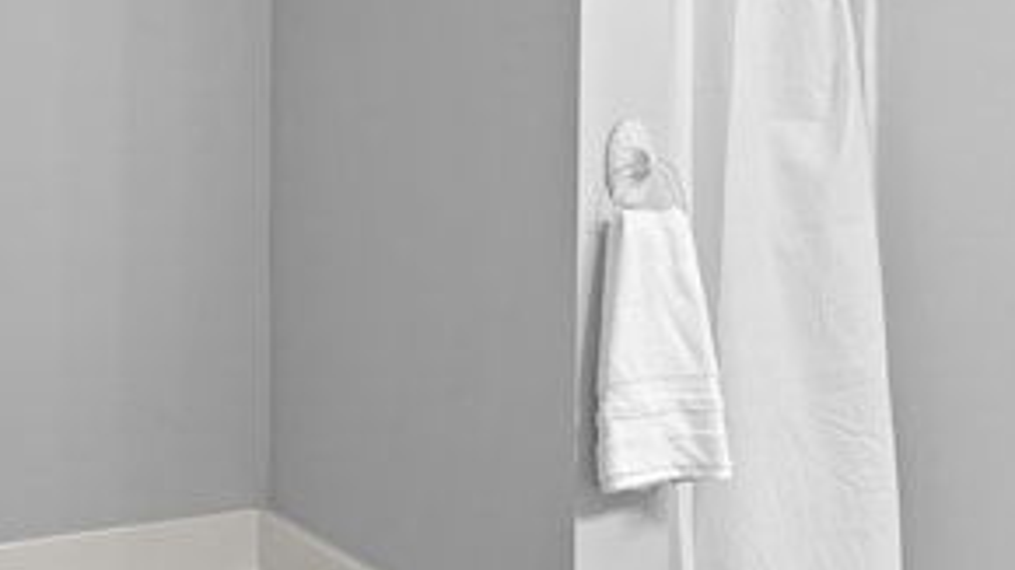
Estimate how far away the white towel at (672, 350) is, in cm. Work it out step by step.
Endpoints: (629, 207), (667, 485)
Physical span ≈ 36.6 cm
Apparent span = √((667 − 629)² + (485 − 207)²) = 281 px
Focal length ≈ 1010 px
Distance from the camera = focal length × physical span / apparent span = 1010 × 36.6 / 281 = 131.6 cm
